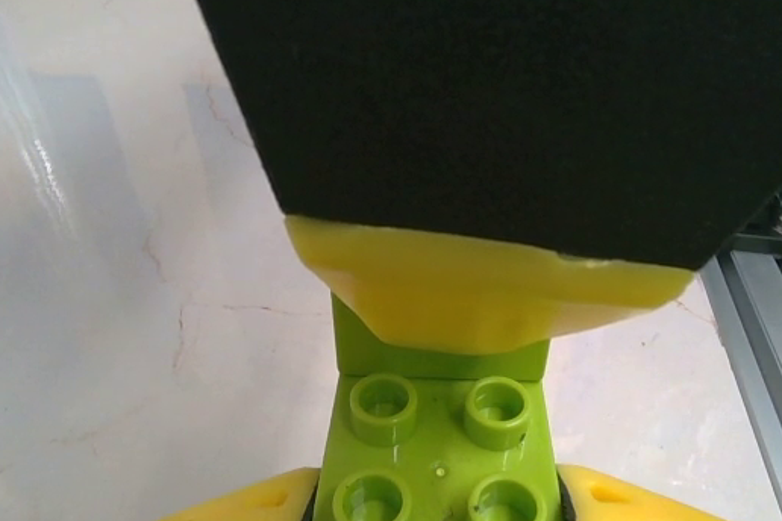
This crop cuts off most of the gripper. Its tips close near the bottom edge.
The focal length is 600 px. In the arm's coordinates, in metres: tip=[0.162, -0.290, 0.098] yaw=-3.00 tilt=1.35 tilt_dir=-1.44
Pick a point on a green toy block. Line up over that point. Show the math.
Green toy block: at (435, 492)
Where the gripper would land: (438, 501)
Error right in the picture ≈ 0.000 m
Error up in the picture ≈ -0.008 m
Picture right, in the arm's axes = (cos(yaw), sin(yaw)) = (cos(-3.00), sin(-3.00)) = (-0.990, -0.141)
Picture up, in the arm's axes = (-sin(yaw), cos(yaw)) = (0.141, -0.990)
Move = error right × picture right + error up × picture up = 0.000 × (-0.990, -0.141) + (-0.008) × (0.141, -0.990) = (-0.001, 0.008) m
Target = tip + move = (0.162, -0.290) + (-0.001, 0.008) = (0.161, -0.282) m
Distance to move = √((-0.001)² + 0.008²) = 0.008 m
Lined up before moving (within 0.02 m)? 0.008 < 0.02, so yes
